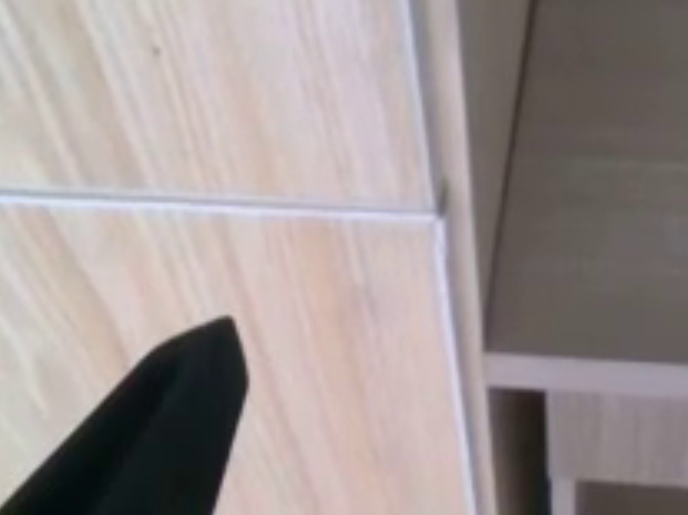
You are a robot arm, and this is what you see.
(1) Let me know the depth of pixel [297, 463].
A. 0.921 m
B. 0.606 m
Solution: B. 0.606 m
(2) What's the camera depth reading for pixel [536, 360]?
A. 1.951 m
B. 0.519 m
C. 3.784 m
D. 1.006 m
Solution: B. 0.519 m
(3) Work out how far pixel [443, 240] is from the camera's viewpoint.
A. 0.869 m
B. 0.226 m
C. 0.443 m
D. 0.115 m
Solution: C. 0.443 m
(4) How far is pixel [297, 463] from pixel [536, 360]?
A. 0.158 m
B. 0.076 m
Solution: A. 0.158 m
